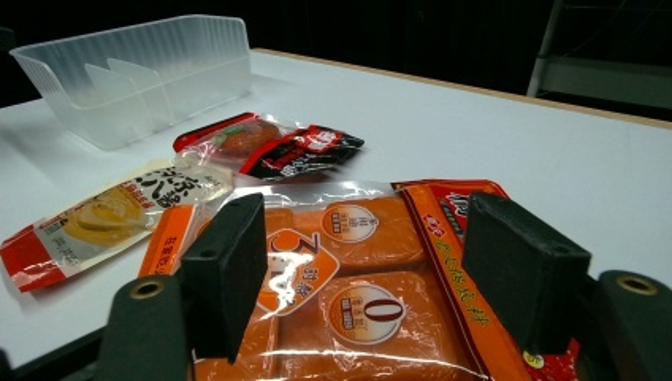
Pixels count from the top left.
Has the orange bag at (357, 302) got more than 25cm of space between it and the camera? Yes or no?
No.
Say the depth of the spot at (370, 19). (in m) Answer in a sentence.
The distance between the lens and the spot at (370, 19) is 1.619m.
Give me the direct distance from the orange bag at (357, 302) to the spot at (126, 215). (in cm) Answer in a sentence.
Measured point to point, the orange bag at (357, 302) and the spot at (126, 215) are 18.8cm apart.
